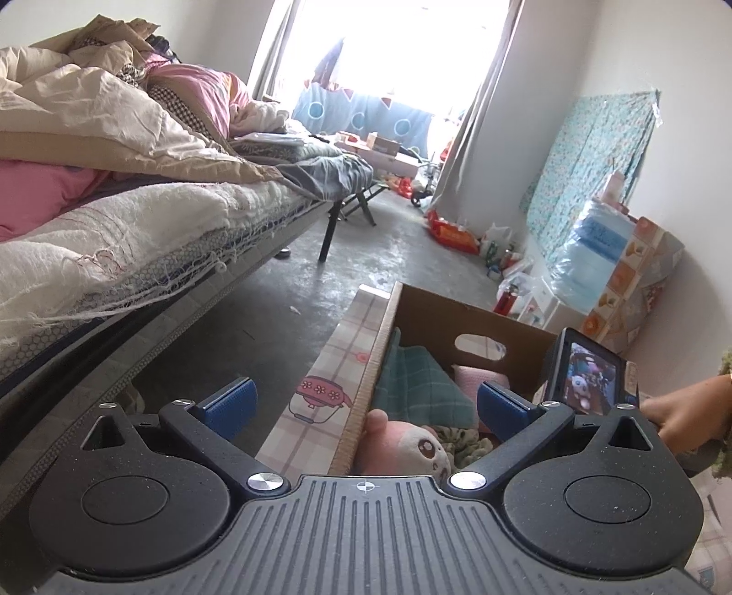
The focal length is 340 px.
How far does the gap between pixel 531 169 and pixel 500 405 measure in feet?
8.749

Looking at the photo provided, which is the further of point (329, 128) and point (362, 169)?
point (329, 128)

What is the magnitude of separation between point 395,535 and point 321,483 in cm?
2.0

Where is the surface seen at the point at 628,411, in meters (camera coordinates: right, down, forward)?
(0.075, 0.031, 0.074)

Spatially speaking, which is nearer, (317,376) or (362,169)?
(317,376)

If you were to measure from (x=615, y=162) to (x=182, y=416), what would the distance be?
1854 mm

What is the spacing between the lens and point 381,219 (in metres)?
2.465

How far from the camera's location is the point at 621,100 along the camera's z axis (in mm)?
1222

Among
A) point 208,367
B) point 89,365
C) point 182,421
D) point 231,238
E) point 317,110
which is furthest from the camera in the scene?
point 317,110

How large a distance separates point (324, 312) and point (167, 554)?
4.017 ft

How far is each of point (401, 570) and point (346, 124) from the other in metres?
4.104

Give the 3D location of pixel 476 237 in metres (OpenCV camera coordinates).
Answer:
(0.840, -0.503, 2.534)

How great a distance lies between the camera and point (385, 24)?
2.729m

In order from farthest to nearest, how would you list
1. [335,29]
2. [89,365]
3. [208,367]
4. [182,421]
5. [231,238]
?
1. [335,29]
2. [208,367]
3. [231,238]
4. [89,365]
5. [182,421]

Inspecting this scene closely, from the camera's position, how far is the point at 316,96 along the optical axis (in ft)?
11.175

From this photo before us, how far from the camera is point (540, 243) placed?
194.0cm

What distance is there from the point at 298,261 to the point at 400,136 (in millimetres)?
2689

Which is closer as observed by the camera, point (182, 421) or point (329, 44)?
point (182, 421)

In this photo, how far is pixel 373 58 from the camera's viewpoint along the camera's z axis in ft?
9.771

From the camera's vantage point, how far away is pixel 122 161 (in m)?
0.351

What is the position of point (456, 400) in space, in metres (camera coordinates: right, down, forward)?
(0.099, 0.109, 0.364)

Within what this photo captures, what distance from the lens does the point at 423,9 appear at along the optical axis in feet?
8.436

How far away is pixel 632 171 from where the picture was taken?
3.603 feet
